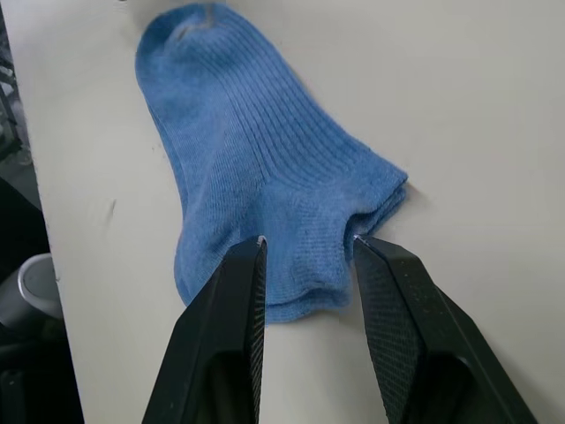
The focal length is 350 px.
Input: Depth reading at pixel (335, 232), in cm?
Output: 11.6
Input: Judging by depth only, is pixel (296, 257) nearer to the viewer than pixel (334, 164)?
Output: Yes.
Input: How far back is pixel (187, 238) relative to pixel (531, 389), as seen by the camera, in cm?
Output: 4.5
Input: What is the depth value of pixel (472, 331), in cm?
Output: 6.1
